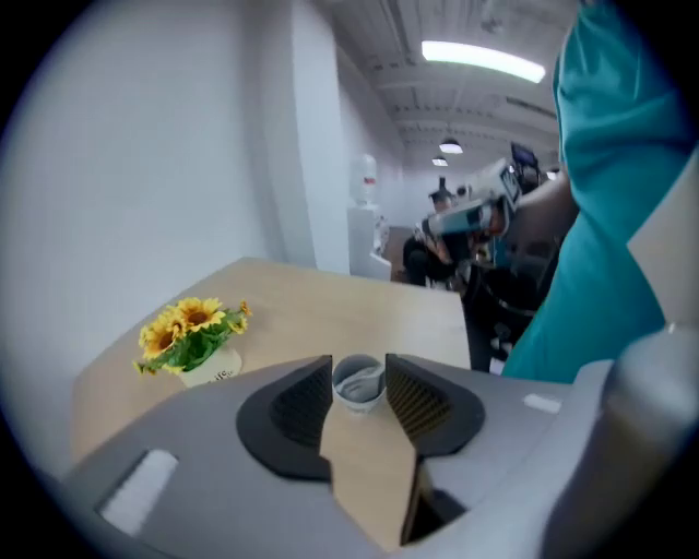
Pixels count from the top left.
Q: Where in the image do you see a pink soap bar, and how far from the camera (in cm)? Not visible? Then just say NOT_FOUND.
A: NOT_FOUND
